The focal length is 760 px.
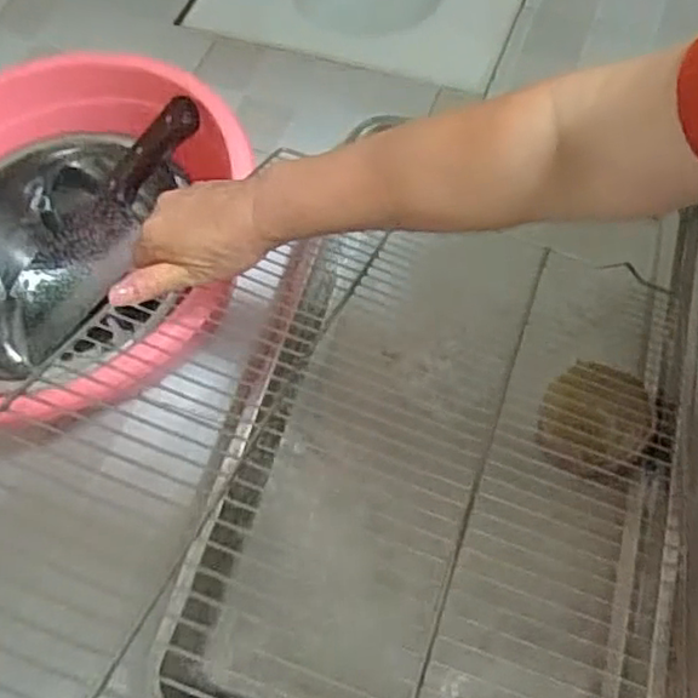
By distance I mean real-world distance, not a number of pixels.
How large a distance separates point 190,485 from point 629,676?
1.413 feet

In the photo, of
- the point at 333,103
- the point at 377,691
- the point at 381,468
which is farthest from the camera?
the point at 333,103

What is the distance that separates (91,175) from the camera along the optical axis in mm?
775

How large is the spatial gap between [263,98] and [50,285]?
0.303 metres

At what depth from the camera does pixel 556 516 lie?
0.745 m

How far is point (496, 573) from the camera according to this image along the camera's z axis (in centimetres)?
72.3

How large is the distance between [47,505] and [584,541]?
500 millimetres

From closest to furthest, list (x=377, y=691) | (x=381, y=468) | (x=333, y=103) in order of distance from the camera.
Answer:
(x=377, y=691)
(x=381, y=468)
(x=333, y=103)

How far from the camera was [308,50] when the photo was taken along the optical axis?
0.914 meters

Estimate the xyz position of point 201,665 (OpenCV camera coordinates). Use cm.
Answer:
(-11.3, 25.4, 68.6)

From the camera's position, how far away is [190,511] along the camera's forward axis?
0.752 meters

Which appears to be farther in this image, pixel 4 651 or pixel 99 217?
pixel 99 217

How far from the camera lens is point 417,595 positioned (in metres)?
0.703

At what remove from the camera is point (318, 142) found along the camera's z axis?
0.861 meters

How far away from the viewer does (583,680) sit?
669 mm

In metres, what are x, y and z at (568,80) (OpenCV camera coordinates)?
(0.111, -0.135, 0.358)

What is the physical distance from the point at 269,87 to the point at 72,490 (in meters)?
0.471

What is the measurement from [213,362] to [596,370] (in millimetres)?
389

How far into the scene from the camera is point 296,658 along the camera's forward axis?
685mm

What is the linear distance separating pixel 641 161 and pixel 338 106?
59.6 centimetres

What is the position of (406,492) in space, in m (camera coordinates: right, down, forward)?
(0.061, 0.135, 0.756)

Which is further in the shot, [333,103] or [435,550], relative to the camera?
[333,103]

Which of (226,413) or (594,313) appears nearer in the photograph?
(594,313)
